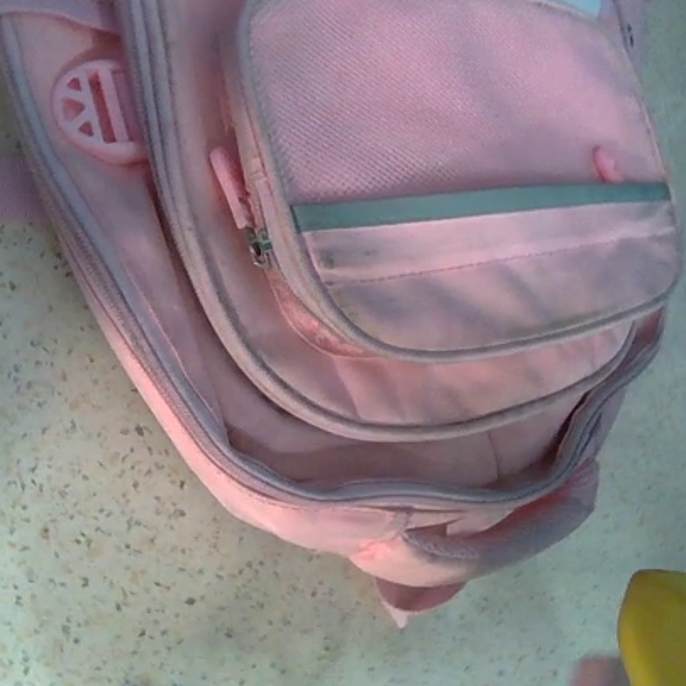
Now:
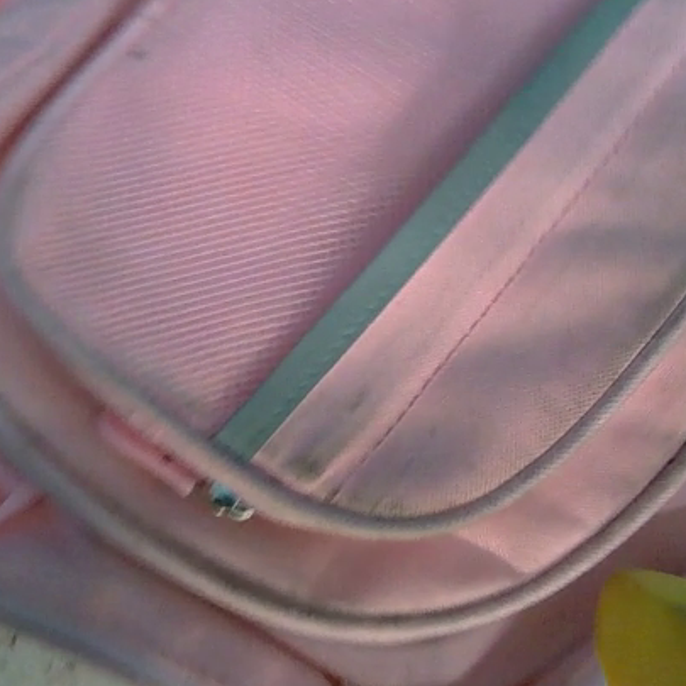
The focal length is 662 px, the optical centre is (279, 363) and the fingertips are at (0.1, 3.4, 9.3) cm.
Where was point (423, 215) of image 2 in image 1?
[456, 198]
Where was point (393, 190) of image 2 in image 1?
[452, 176]
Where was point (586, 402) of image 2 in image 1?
[465, 345]
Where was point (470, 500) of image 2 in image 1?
[385, 342]
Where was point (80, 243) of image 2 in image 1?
[291, 51]
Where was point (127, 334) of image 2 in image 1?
[284, 118]
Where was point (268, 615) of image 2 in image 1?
[225, 327]
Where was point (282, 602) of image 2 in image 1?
[237, 327]
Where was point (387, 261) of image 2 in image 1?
[426, 203]
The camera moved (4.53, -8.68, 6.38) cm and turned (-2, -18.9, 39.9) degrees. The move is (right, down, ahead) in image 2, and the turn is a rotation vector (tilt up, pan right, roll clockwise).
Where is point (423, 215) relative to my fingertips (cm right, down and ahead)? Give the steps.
In image 1: (456, 198)
Lens distortion: small
With the camera's turn undone = (456, 198) rotated by (2, 18.9, -39.9) degrees = (519, -11)
Parallax in y = -11 - 215 = -226 px
Pixels from centre = -11 - 363 = -374 px
Depth = (focal length · move down - pixels from centre · move ahead) / parallax = (662 · (-8.68) - (-374) · 6.38) / (-226) = (-5746.16 - (-2386.12)) / (-226) = -3360.04 / (-226) = 14.9 cm
Right of the camera = (x - centre x) · depth / focal length = (423 - 279) · 14.9 / 662 = 3.2 cm
Down from the camera = (y - centre y) · depth / focal length = (215 - 363) · 14.9 / 662 = -3.3 cm
Offset = (right, down, depth) - fingertips = (3.2, -3.3, 14.9) - (0.1, 3.4, 9.3) = (3.1, -6.7, 5.6) cm
If I closed now, would that point be between the fingertips? no
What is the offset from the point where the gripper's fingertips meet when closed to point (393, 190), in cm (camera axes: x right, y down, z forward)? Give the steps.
In image 1: (452, 176)
Lens distortion: small
With the camera's turn undone = (452, 176) rotated by (2, 18.9, -39.9) degrees = (499, -25)
Parallax in y = -25 - 190 = -215 px
Pixels from centre = -25 - 363 = -388 px
Depth = (focal length · move down - pixels from centre · move ahead) / parallax = (662 · (-8.68) - (-388) · 6.38) / (-215) = (-5746.16 - (-2475.44)) / (-215) = -3270.72 / (-215) = 15.2 cm
Right of the camera = (x - centre x) · depth / focal length = (393 - 279) · 15.2 / 662 = 2.6 cm
Down from the camera = (y - centre y) · depth / focal length = (190 - 363) · 15.2 / 662 = -4.0 cm
Offset = (right, down, depth) - fingertips = (2.6, -4.0, 15.2) - (0.1, 3.4, 9.3) = (2.5, -7.4, 5.9) cm
If I closed now, would that point be between the fingertips? no
